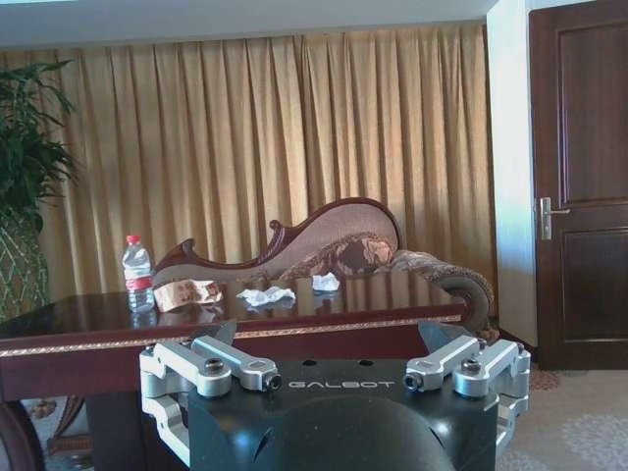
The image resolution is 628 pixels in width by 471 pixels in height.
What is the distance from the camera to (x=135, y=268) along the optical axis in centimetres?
100.6

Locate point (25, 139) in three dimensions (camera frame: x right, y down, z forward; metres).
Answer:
(-1.667, -0.575, 2.226)

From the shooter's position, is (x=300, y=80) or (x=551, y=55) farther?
(x=300, y=80)

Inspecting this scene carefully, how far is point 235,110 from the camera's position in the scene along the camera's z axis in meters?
2.957

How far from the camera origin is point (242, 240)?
303.3 centimetres

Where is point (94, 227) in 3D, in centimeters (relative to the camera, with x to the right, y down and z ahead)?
(-168.3, -8.5, 298.7)

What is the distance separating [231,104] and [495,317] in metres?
2.552

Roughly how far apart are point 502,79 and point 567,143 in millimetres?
625

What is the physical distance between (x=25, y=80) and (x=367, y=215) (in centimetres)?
220.4

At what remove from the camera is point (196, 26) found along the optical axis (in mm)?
2562

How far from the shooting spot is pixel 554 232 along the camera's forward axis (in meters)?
2.148

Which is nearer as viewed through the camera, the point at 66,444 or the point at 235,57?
the point at 66,444

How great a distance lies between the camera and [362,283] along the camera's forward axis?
46.58 inches

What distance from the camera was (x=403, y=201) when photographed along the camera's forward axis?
308.6 centimetres

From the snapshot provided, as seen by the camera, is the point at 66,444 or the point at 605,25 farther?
the point at 605,25

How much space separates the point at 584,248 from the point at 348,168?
1.655 meters

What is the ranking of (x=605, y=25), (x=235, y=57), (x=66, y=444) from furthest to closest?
(x=235, y=57), (x=605, y=25), (x=66, y=444)

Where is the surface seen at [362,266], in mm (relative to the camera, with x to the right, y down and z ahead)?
(302, 163, 2207)

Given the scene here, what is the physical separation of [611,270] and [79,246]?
11.781 ft

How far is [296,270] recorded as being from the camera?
225.8cm

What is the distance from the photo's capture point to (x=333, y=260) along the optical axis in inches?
88.33

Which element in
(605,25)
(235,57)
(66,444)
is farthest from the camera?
(235,57)

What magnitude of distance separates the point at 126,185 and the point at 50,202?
0.587 m
